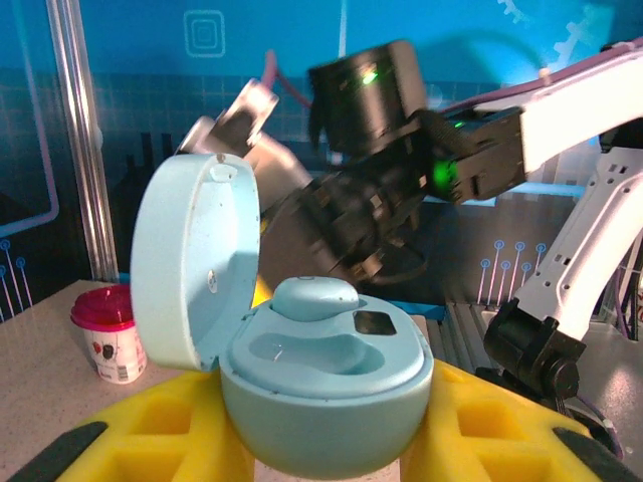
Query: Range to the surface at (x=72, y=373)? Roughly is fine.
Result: Looks like 53 centimetres.
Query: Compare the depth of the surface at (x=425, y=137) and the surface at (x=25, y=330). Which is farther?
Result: That would be the surface at (x=25, y=330).
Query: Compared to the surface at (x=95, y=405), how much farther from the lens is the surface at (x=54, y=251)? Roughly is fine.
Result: 27 centimetres farther.
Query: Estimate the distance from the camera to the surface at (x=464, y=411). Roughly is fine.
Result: The depth is 7 centimetres.
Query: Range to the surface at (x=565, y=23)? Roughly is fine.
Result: Depth: 60 centimetres.
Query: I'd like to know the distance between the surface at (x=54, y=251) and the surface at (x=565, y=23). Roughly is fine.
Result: Around 97 centimetres, point to point.
